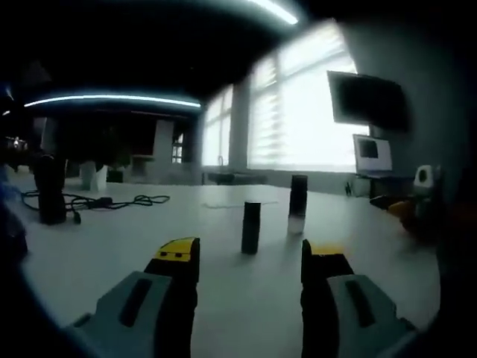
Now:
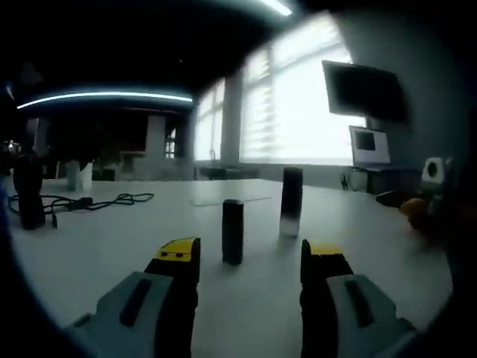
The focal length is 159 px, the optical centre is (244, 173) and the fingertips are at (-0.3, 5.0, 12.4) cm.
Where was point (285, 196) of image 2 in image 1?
[292, 200]
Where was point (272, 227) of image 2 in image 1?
[278, 230]
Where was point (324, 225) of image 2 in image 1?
[328, 229]
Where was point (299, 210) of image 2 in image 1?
[304, 213]
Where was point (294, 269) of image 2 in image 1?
[295, 269]
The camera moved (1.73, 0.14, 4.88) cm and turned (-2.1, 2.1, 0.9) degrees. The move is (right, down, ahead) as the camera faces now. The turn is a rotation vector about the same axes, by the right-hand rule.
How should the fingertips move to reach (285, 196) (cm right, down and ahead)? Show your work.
Same point in image 1: (292, 200)
Lens distortion: small
Without the rotation = (292, 200) rotated by (2.1, -2.1, -0.9) degrees = (286, 193)
Disparity in y = 193 - 196 = -3 px, too small to triangulate
Depth ~ 26.0 cm
Right of the camera ~ 6.9 cm
Down from the camera ~ 3.8 cm
Offset = (right, down, depth) - fingertips = (6.9, 3.8, 26.0) - (-0.3, 5.0, 12.4) = (7.2, -1.2, 13.6) cm
Between the fingers? no
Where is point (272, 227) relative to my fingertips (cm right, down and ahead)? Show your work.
Same point in image 1: (278, 230)
Lens distortion: small
Without the rotation = (278, 230) rotated by (2.1, -2.1, -0.9) degrees = (272, 223)
Disparity in y = 223 - 227 = -4 px, too small to triangulate
Depth ~ 31.4 cm
Right of the camera ~ 5.9 cm
Down from the camera ~ 11.3 cm
Offset = (right, down, depth) - fingertips = (5.9, 11.3, 31.4) - (-0.3, 5.0, 12.4) = (6.2, 6.3, 19.0) cm
Between the fingers? no
